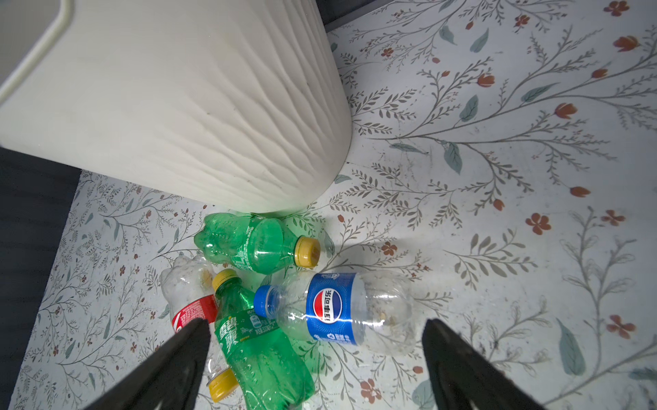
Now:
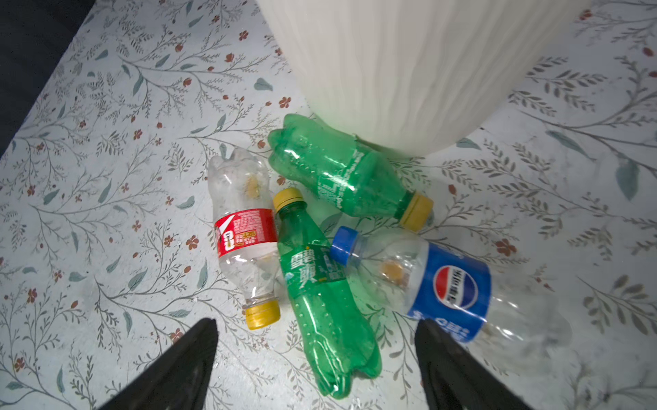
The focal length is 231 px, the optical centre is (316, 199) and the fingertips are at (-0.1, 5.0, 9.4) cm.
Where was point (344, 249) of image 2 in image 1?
[261, 305]
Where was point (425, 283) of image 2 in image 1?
[308, 311]
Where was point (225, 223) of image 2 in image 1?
[175, 322]
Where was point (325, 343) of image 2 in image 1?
[253, 390]
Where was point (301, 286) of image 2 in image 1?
[228, 351]
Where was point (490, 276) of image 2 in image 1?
[352, 285]
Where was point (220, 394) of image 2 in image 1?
out of view
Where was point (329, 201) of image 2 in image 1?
[248, 270]
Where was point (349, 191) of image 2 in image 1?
[253, 259]
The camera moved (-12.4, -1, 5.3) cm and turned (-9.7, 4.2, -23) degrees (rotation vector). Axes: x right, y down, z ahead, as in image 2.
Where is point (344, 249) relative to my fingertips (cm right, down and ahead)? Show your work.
Same point in image 1: (261, 305)
Lens distortion: small
With the camera's turn undone = (261, 305) rotated by (9.7, -4.2, 23) degrees = (218, 232)
Disparity in x = 218 - 344 = -126 px
Pixels from centre = 218 - 316 = -98 px
Depth = (focal length * move right - pixels from centre * move ahead) / disparity = (231 * (-12.4) - (-98) * 5.3) / (-126) = (-2864.4 - (-519.4)) / (-126) = -2345 / (-126) = 18.6 cm
Right of the camera: about 2.3 cm
Down from the camera: about 3.8 cm
From the fingertips = (right, down, depth) - fingertips = (2.3, 3.8, 18.6) - (-0.1, 5.0, 9.4) = (2.4, -1.2, 9.2) cm
Between the fingers? no
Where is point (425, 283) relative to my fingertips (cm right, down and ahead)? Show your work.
Same point in image 1: (308, 311)
Lens distortion: small
With the camera's turn undone = (308, 311) rotated by (9.7, -4.2, 23) degrees = (259, 253)
Disparity in x = 259 - 425 = -166 px
Pixels from centre = 259 - 316 = -57 px
Depth = (focal length * move right - pixels from centre * move ahead) / disparity = (231 * (-12.4) - (-57) * 5.3) / (-166) = (-2864.4 - (-302.1)) / (-166) = -2562.3 / (-166) = 15.4 cm
Right of the camera: about 7.3 cm
Down from the camera: about 5.3 cm
From the fingertips = (right, down, depth) - fingertips = (7.3, 5.3, 15.4) - (-0.1, 5.0, 9.4) = (7.4, 0.3, 6.0) cm
Between the fingers? no
